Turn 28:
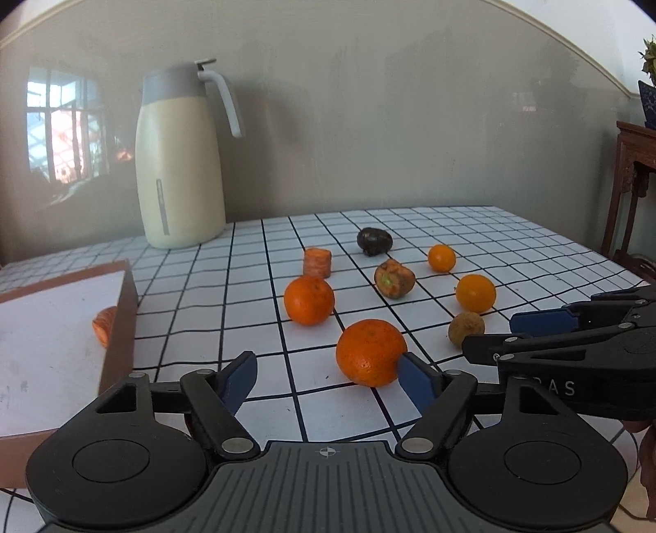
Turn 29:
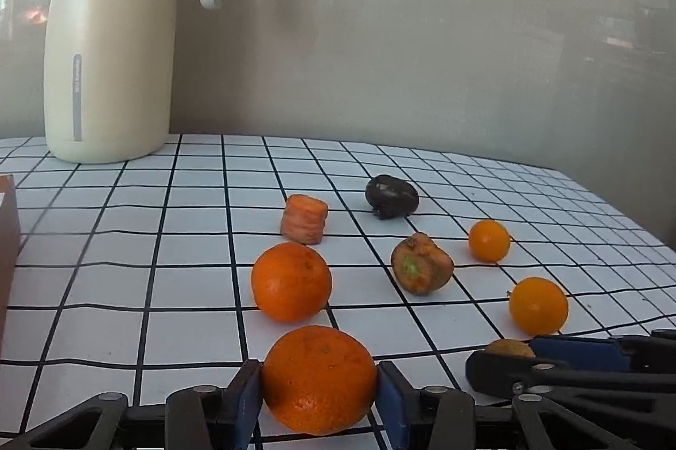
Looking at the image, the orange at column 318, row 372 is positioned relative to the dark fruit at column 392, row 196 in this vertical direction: down.
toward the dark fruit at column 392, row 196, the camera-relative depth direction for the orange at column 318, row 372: farther
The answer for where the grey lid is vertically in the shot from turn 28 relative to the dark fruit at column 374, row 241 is up.
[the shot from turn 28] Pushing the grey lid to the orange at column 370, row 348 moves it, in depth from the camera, closer
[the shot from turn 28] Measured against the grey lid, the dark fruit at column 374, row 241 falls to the right in the image.
